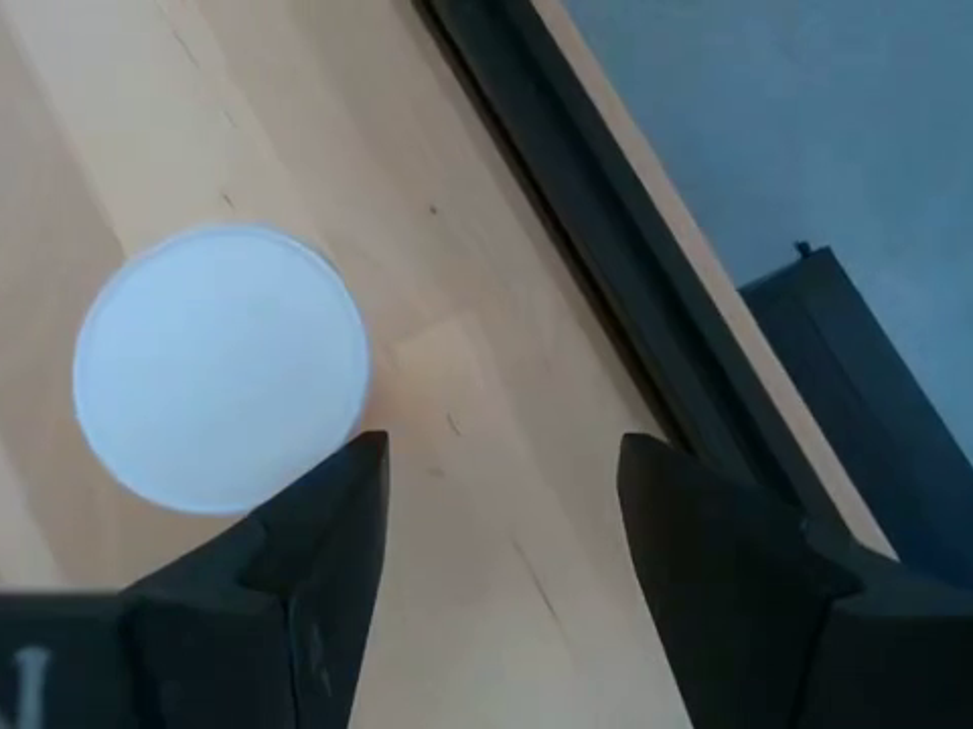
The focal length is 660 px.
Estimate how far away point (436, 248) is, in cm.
17.4
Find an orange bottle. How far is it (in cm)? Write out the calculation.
Position in the image: (221, 367)
Opposite edges: (93, 454), (342, 278)
Size in pixels = sqrt((342 - 93)**2 + (454 - 278)**2) = 305 px
Physical size ~ 4.6 cm
Depth = focal length * physical size / size in pixels = 660 * 4.6 / 305 = 10.0 cm
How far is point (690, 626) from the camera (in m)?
0.084
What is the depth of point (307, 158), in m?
0.175
